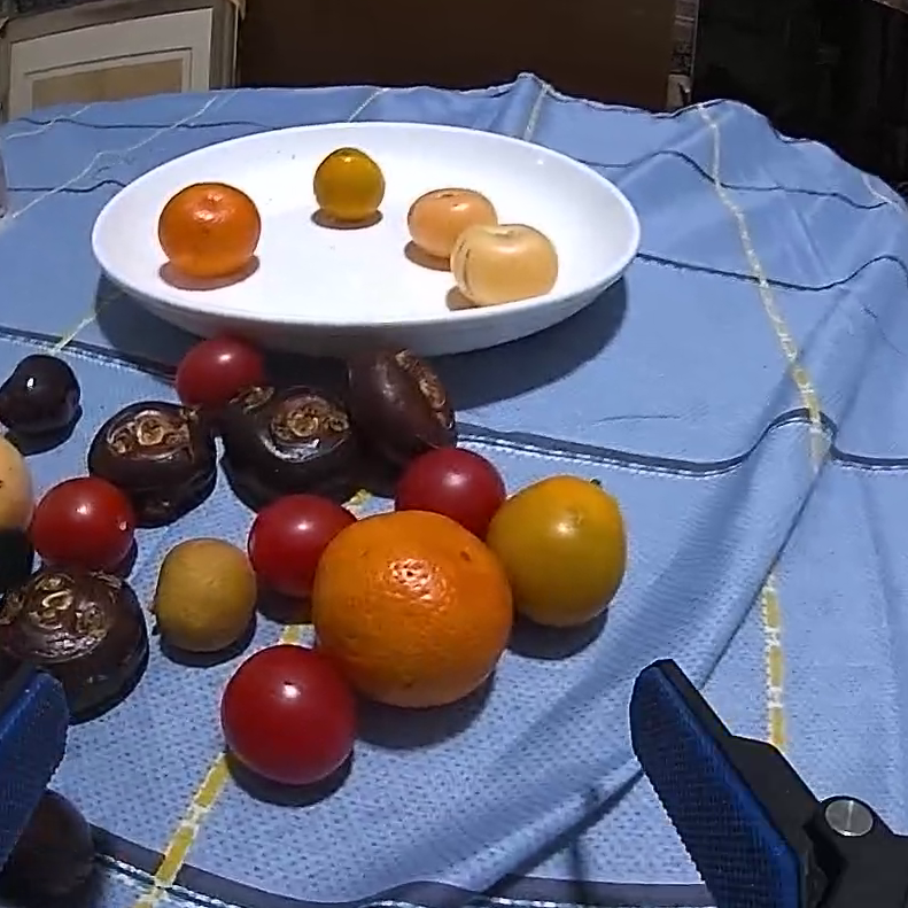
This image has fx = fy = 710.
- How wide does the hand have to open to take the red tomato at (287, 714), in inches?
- About 1.2 inches
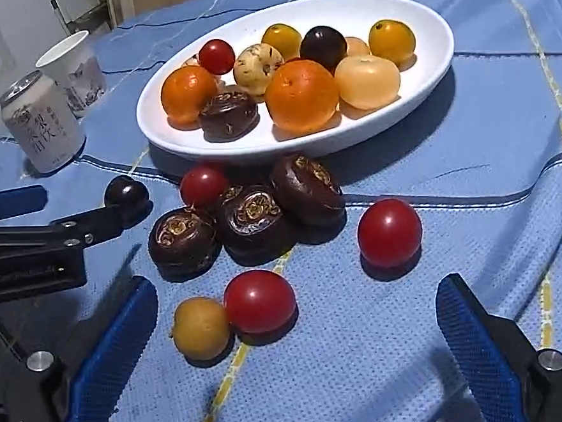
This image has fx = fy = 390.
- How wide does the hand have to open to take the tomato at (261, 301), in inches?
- About 1.2 inches
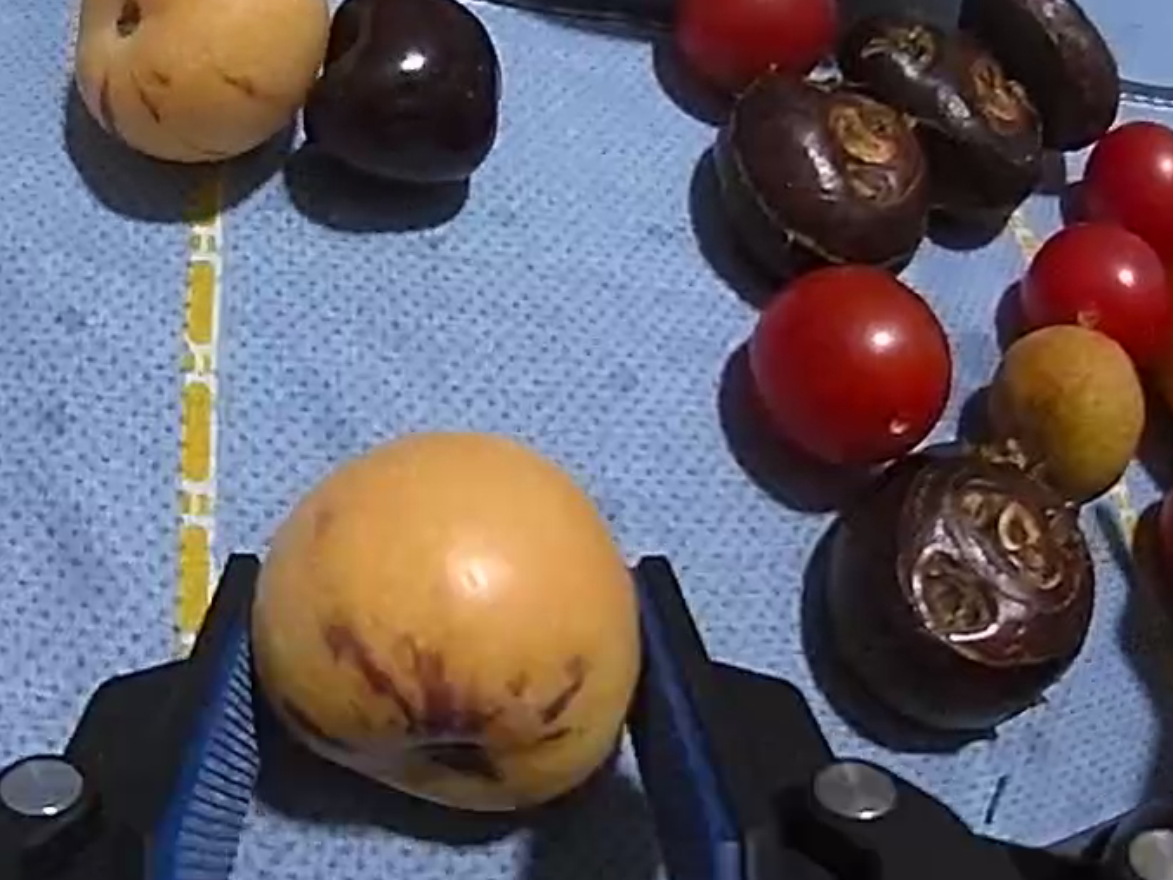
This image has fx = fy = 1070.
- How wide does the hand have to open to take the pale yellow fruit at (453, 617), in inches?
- About 1.5 inches
